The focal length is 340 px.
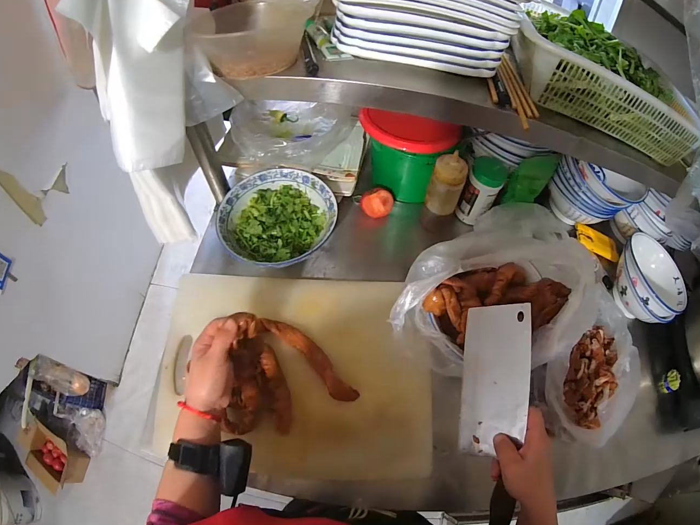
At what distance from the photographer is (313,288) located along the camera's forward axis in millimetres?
561

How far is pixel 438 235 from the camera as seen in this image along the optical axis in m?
0.66

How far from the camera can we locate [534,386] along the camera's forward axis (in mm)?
466

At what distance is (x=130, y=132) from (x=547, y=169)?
2.271 ft

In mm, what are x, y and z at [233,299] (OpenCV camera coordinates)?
(-198, 63, 541)

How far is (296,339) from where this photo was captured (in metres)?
0.50

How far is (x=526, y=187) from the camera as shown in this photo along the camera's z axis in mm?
572

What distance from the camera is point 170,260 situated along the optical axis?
55.88 inches

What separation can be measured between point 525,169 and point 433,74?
259 mm

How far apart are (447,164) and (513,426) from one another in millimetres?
396

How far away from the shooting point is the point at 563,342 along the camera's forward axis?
0.35 meters

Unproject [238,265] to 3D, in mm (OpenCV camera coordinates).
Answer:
(-210, 5, 610)

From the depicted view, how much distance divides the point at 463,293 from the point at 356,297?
7.17 inches

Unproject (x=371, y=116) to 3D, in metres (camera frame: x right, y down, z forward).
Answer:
(0.041, -0.264, 0.563)

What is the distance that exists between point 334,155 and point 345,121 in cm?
7.5

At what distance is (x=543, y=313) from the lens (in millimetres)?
398

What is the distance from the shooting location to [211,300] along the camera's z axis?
1.752ft

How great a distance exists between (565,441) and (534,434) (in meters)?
0.23

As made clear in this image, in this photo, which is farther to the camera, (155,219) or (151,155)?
(155,219)
